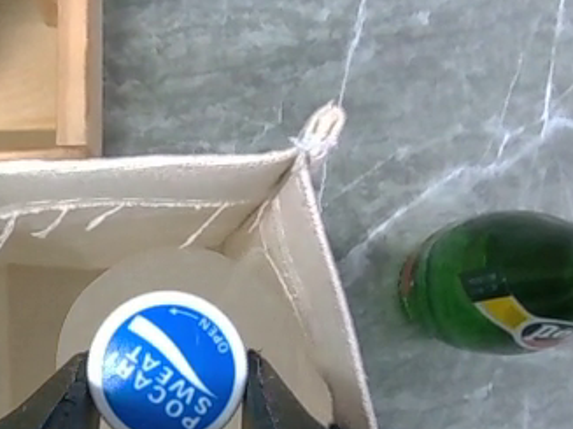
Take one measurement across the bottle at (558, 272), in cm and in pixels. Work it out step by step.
Physical size ≈ 4.9 cm
Opposite edges: (558, 219), (558, 344)
Size in pixels = 344 - 219 = 125 px
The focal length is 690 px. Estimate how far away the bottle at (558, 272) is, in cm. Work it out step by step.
Distance = focal length · physical size / size in pixels = 690 · 4.9 / 125 = 27.0 cm
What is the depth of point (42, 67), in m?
0.390
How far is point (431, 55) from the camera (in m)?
0.396
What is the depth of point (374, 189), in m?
0.394
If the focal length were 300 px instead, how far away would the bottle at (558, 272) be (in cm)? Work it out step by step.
Distance = focal length · physical size / size in pixels = 300 · 4.9 / 125 = 11.8 cm
